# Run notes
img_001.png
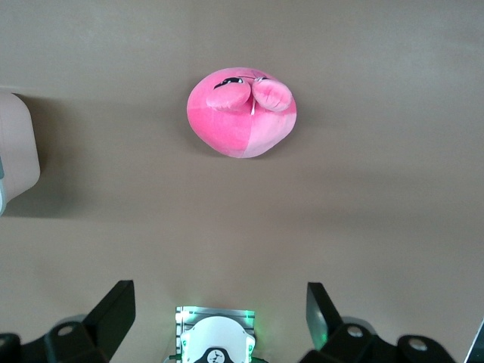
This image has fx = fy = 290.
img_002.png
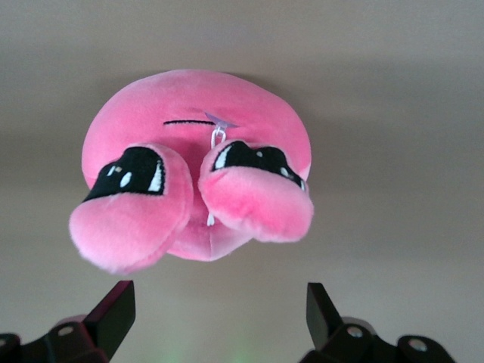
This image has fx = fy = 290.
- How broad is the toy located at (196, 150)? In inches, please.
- 6.7 inches
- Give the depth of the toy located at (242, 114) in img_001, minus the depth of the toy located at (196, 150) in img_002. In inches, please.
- 9.7 inches
